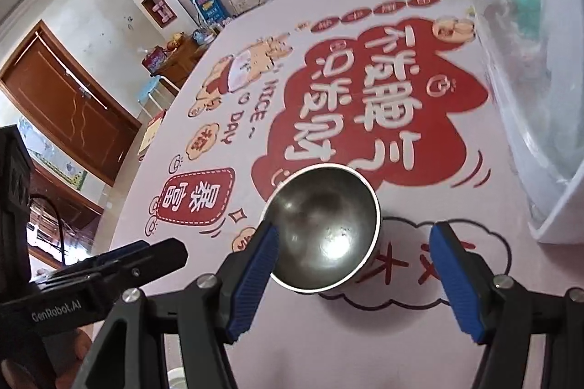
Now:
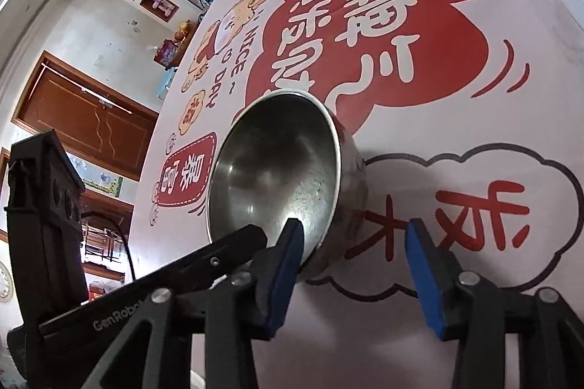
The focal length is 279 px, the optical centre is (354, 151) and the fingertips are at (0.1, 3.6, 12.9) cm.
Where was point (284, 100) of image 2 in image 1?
[333, 173]
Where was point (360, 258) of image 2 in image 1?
[366, 282]
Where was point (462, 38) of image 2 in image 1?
[450, 143]
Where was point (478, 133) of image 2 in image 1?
[452, 211]
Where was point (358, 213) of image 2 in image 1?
[377, 253]
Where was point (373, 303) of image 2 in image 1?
[374, 311]
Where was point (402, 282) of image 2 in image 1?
[395, 298]
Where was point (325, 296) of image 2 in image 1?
[339, 307]
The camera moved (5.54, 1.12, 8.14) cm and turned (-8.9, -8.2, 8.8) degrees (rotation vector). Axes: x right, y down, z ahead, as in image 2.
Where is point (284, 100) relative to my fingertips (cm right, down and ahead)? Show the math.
Same point in image 1: (333, 173)
Lens distortion: small
Corrected for the turn = (333, 173) rotated by (8.9, 8.2, -8.8) degrees = (373, 130)
Parallax in x = 373 - 284 = 89 px
Pixels from centre = 373 - 354 = 19 px
Depth = (focal length * move right - pixels from centre * move ahead) / parallax = (279 * 5.54 - 19 * 8.14) / 89 = (1545.66 - 154.66) / 89 = 1391 / 89 = 15.6 cm
Right of the camera ~ -4.1 cm
Down from the camera ~ -3.0 cm
Offset = (right, down, depth) - fingertips = (-4.1, -3.0, 15.6) - (0.1, 3.6, 12.9) = (-4.2, -6.6, 2.7) cm
Between the fingers? no
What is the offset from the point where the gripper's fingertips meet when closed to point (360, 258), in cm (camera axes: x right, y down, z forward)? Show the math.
Same point in image 1: (366, 282)
Lens distortion: small
Corrected for the turn = (366, 282) rotated by (8.9, 8.2, -8.8) degrees = (421, 228)
Parallax in x = 421 - 360 = 61 px
Pixels from centre = 421 - 354 = 67 px
Depth = (focal length * move right - pixels from centre * move ahead) / parallax = (279 * 5.54 - 67 * 8.14) / 61 = (1545.66 - 545.38) / 61 = 1000.28 / 61 = 16.4 cm
Right of the camera ~ 0.3 cm
Down from the camera ~ 6.6 cm
Offset = (right, down, depth) - fingertips = (0.3, 6.6, 16.4) - (0.1, 3.6, 12.9) = (0.2, 3.0, 3.5) cm
Between the fingers? no
